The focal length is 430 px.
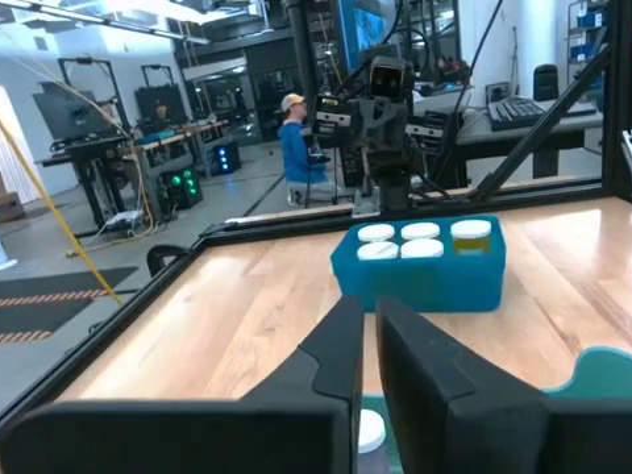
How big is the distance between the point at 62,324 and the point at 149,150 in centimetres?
259.5

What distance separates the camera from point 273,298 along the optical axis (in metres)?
0.556

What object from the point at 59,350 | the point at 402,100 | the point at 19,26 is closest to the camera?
the point at 402,100

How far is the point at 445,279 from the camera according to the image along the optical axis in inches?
16.94

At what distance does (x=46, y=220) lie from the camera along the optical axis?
214.34 inches

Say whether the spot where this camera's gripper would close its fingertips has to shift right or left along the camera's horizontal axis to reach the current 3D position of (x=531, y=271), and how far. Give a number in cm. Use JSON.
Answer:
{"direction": "right", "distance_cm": 24.1}

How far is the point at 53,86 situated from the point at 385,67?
13.686 feet

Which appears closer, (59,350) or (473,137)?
(473,137)

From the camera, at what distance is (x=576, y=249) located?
528 millimetres

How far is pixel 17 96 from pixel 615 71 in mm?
5822

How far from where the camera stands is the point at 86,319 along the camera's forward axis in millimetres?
2672

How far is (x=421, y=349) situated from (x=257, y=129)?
556.7 centimetres

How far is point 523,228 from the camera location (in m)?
0.626

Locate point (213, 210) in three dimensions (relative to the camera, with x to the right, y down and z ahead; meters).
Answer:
(-1.116, -0.295, 4.724)

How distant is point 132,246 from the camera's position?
13.075 feet

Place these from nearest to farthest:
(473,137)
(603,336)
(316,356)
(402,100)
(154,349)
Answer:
(316,356), (603,336), (154,349), (402,100), (473,137)

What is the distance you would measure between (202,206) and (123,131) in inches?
47.81

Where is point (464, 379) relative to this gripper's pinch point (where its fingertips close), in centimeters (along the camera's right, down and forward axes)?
(0.8, 0.1, -4.6)

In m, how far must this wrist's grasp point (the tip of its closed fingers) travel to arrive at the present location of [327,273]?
0.490

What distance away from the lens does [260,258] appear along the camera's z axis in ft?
2.313

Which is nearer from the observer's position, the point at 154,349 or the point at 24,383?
the point at 154,349

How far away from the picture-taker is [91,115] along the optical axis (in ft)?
13.053

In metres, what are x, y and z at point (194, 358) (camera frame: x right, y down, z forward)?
(-0.128, 0.128, 0.452)

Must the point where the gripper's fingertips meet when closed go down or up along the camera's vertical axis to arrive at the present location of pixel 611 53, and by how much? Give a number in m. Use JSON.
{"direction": "up", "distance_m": 0.297}

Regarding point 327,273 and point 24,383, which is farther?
point 24,383

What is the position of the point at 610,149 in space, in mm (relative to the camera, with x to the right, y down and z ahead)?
(473, -141, 663)

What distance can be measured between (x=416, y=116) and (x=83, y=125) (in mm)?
4132
